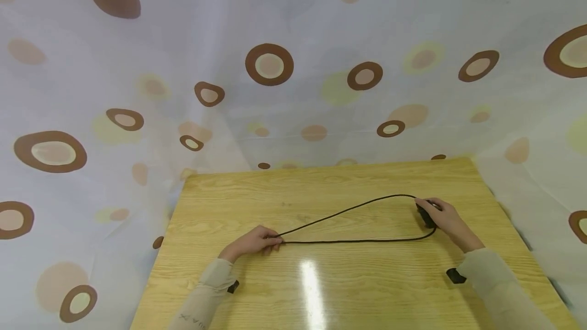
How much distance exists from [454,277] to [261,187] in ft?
1.870

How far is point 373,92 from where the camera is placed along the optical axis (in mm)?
529

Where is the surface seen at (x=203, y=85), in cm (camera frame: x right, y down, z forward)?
(-19.0, -20.0, 50.7)

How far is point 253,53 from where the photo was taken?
46.2 centimetres

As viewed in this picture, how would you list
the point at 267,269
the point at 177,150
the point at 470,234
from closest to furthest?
the point at 470,234 < the point at 267,269 < the point at 177,150

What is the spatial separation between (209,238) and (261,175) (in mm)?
288

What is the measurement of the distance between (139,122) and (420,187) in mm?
797

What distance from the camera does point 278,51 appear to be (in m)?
0.458

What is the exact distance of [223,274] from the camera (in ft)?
1.624

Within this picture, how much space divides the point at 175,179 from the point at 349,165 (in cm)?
60.9

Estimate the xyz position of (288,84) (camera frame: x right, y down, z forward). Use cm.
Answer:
(0.1, -20.5, 51.6)

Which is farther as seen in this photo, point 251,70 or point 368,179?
point 368,179

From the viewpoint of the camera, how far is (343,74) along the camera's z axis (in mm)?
491

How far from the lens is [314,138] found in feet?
2.223

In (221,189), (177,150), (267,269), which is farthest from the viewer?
(221,189)

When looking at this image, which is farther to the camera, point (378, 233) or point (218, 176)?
point (218, 176)

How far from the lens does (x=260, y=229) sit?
23.56 inches

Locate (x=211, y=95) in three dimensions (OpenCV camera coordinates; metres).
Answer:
(-0.177, -0.182, 0.526)

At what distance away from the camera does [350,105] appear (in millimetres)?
561

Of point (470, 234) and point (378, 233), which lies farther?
point (378, 233)

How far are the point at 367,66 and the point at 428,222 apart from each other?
44.0 centimetres

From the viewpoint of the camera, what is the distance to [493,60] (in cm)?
46.3

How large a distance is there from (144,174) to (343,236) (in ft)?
1.977
